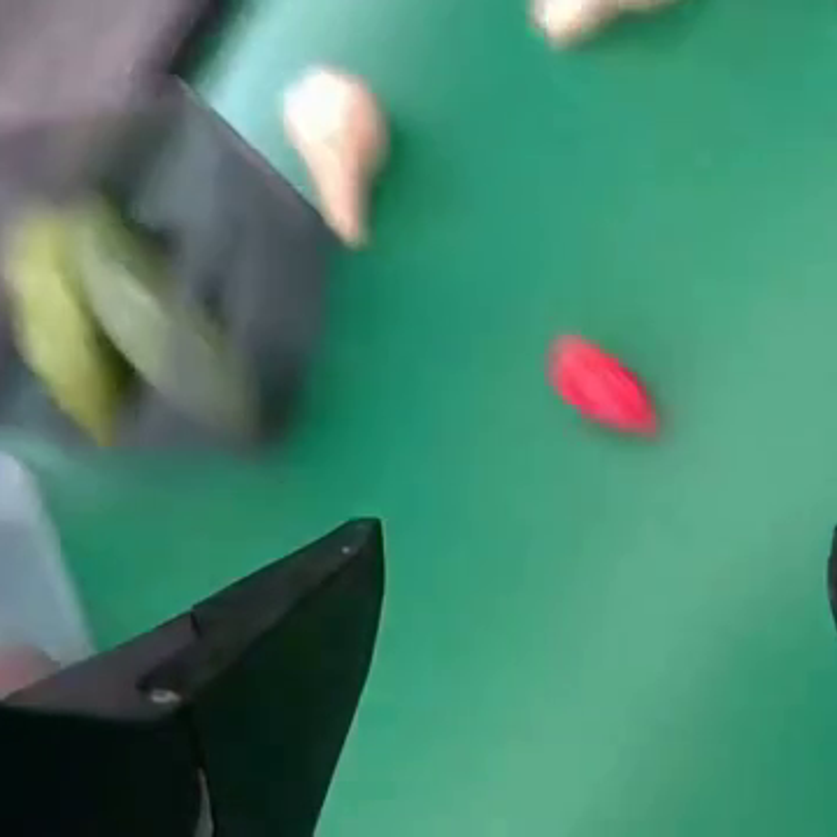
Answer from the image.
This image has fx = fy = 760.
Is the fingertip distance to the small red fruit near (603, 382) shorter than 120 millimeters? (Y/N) N
